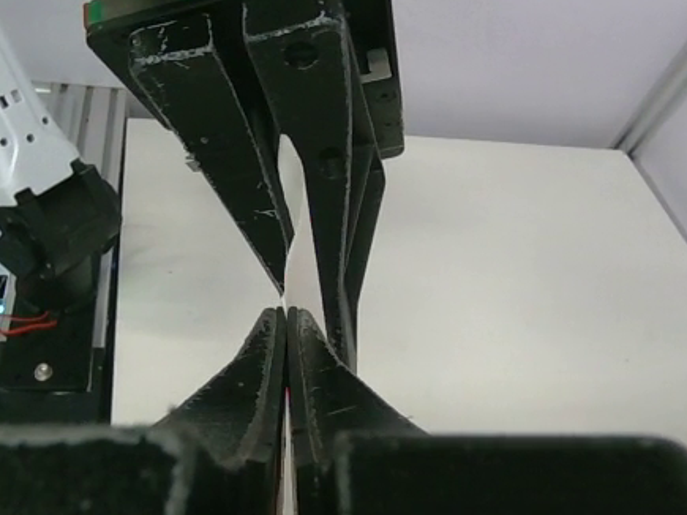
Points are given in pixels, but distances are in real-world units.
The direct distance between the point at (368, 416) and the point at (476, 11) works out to 76.1 cm.
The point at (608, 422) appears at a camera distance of 61.6 cm.
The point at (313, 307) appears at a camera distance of 18.2 cm.
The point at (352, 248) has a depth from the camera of 21.3 cm.
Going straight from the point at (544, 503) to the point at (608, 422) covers 64.9 cm.
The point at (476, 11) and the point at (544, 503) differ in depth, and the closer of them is the point at (544, 503).
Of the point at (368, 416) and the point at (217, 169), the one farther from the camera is the point at (217, 169).
